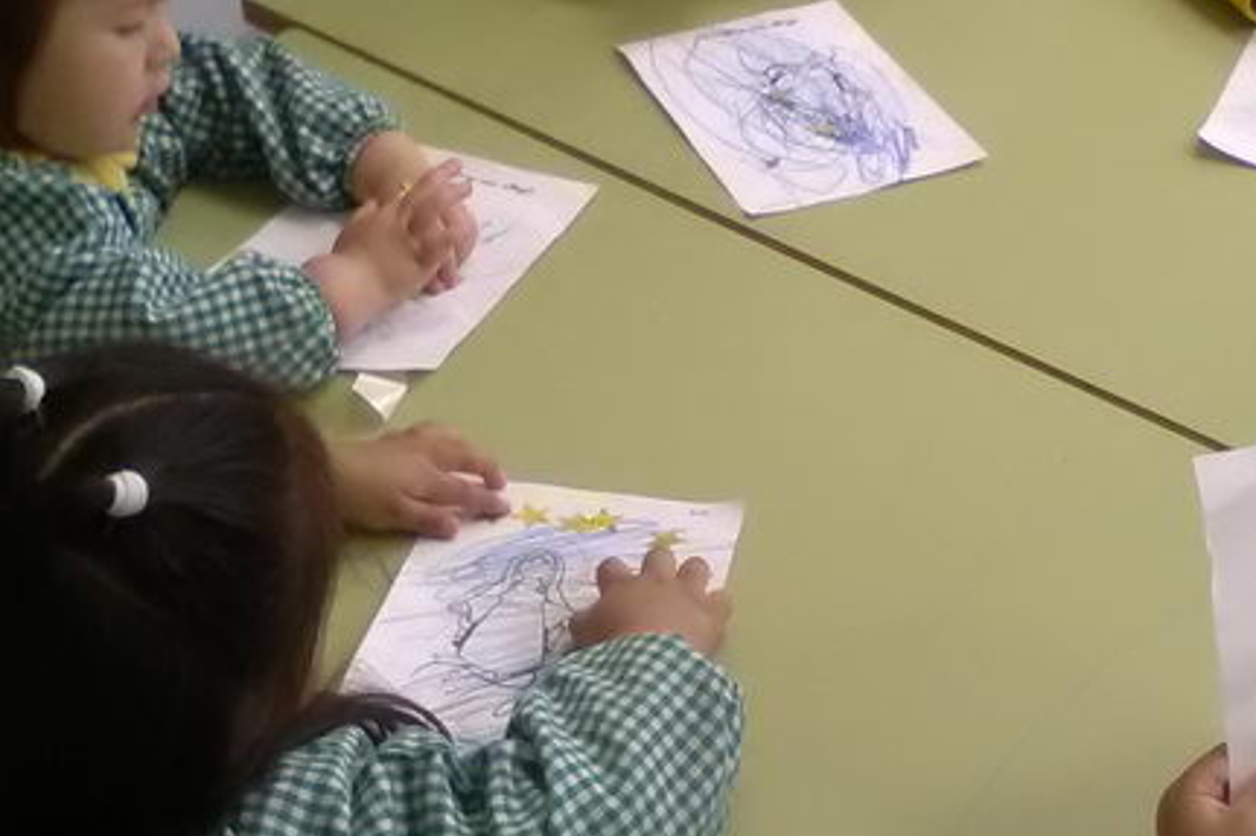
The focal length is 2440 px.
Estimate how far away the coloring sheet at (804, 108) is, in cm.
195.6
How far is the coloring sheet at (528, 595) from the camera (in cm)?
149.7
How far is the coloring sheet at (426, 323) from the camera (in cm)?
178.8
